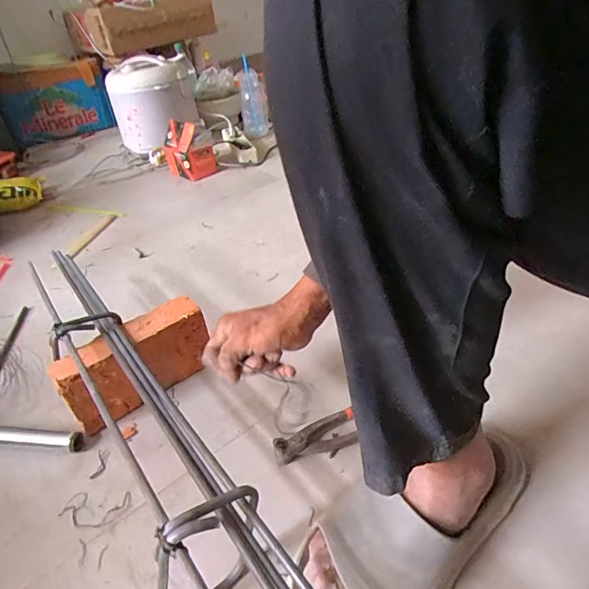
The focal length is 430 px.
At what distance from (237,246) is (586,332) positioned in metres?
0.618

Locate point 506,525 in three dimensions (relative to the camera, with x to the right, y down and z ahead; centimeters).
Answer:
(20.0, 21.9, 40.5)

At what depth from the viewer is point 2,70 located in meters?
1.419

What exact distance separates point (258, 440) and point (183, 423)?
4.99 inches

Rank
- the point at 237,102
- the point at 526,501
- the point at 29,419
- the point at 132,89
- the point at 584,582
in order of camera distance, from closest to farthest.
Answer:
the point at 584,582 → the point at 526,501 → the point at 29,419 → the point at 132,89 → the point at 237,102

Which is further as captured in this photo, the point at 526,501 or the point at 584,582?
the point at 526,501

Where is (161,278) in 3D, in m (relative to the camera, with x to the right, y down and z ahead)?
(-0.247, -0.030, 0.798)

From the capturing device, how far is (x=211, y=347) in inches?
18.42

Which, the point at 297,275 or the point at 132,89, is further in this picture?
the point at 132,89

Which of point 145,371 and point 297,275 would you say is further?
point 297,275

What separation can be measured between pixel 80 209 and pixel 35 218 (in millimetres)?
105

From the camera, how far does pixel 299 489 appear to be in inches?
18.12

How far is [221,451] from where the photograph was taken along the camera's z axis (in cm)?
50.1

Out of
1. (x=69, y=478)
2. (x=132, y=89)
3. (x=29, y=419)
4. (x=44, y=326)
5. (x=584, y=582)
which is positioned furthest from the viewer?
(x=132, y=89)

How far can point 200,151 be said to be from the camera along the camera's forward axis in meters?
1.134

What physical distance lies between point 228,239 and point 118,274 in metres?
0.238

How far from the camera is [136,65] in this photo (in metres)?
1.279

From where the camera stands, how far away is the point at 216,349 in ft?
1.537

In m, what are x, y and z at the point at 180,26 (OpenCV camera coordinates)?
(-0.444, -1.045, 1.672)

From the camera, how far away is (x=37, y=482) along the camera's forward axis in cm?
49.7

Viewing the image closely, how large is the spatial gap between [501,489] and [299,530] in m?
0.201

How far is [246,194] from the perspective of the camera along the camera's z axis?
108.0 centimetres

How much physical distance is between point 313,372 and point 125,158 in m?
1.119
